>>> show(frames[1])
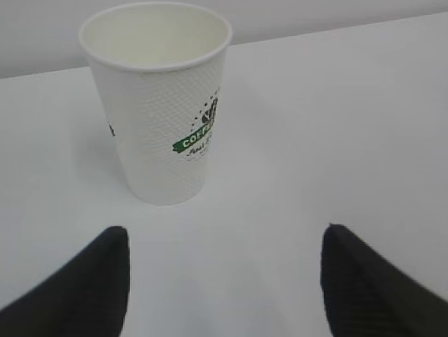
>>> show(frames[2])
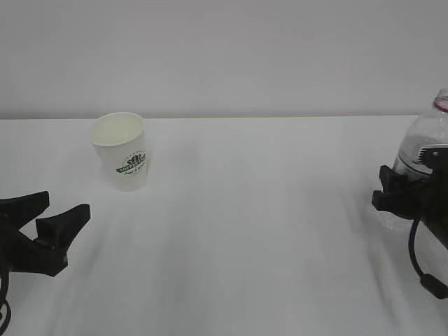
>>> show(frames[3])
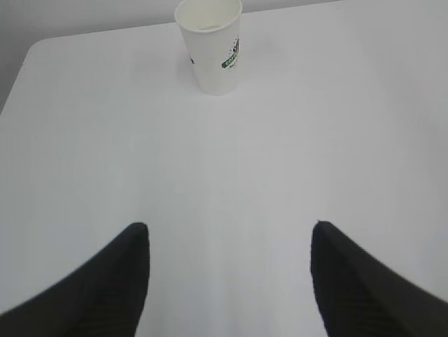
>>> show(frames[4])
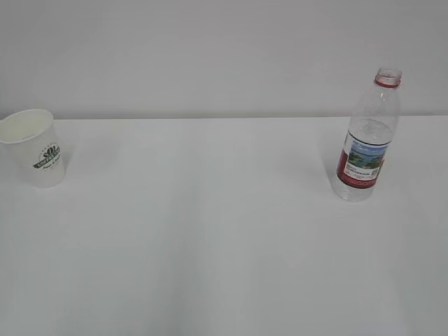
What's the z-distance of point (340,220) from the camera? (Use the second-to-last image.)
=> ~36.6 centimeters.
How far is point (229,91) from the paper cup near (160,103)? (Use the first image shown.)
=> ~19.4 centimeters.
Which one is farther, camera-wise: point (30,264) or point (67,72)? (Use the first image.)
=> Point (67,72).
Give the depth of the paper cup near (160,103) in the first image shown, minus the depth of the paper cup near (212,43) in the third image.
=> -19.7 centimeters.
